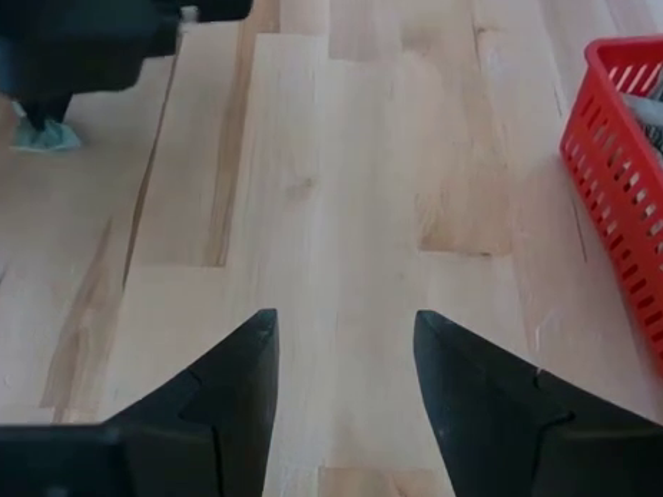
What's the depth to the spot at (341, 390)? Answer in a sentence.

The scene depth at the spot at (341, 390) is 18.6 centimeters.

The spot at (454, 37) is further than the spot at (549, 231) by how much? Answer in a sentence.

The camera's distance to the spot at (454, 37) is greater than its distance to the spot at (549, 231) by 5.8 centimeters.

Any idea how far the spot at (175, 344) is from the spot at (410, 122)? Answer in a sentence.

Taking depth into account, the spot at (175, 344) and the spot at (410, 122) are 16.4 centimeters apart.

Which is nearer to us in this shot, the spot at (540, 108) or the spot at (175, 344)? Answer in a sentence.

Between the spot at (540, 108) and the spot at (175, 344), the lens is nearest to the spot at (175, 344).

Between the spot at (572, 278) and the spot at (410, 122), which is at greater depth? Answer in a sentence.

Of the spot at (572, 278) and the spot at (410, 122), the more distant from the viewpoint is the spot at (410, 122).

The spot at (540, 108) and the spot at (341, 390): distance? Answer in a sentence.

The distance of the spot at (540, 108) from the spot at (341, 390) is about 19.0 centimeters.

